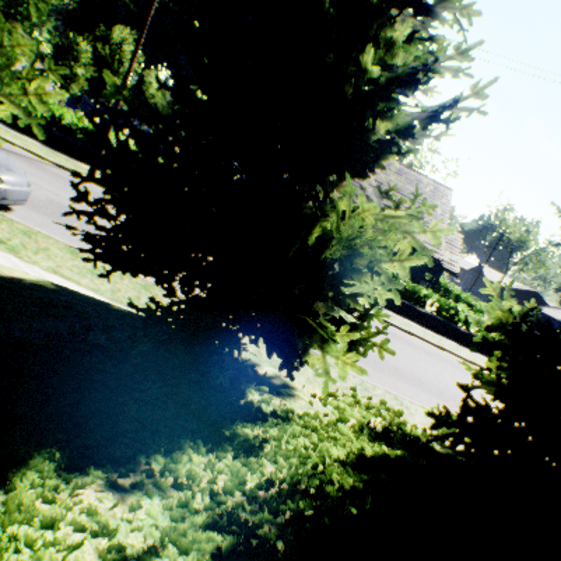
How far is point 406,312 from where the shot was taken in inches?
893

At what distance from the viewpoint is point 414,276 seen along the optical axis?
25342mm

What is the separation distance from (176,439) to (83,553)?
128 centimetres

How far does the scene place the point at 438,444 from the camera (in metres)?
5.83

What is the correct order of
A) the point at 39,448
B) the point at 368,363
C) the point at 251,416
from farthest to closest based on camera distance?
the point at 368,363 > the point at 251,416 > the point at 39,448

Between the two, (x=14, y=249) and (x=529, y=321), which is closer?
(x=529, y=321)

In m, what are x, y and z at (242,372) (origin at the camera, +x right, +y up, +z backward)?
(-0.44, -1.14, -5.40)

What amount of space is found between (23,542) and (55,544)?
0.51 ft

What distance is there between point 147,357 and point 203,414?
40.1 inches

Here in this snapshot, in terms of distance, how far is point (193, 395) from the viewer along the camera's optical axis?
4368mm

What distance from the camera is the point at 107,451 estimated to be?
3126 mm

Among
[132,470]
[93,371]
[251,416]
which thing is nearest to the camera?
[132,470]

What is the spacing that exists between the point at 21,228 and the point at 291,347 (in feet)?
26.4

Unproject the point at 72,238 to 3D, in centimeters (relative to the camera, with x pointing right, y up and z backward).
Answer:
(-499, 95, -1140)

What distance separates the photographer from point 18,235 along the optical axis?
382 inches

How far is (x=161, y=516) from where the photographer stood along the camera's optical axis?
9.10 ft

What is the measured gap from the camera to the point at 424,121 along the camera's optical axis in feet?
15.5

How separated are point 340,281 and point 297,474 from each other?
189 cm

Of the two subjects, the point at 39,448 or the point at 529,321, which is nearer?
the point at 39,448

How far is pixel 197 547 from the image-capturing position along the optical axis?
2.47 metres

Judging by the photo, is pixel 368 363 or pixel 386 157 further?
pixel 368 363

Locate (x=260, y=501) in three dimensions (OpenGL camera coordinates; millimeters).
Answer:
(-140, -1669, -3263)

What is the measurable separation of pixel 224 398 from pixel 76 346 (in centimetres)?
152
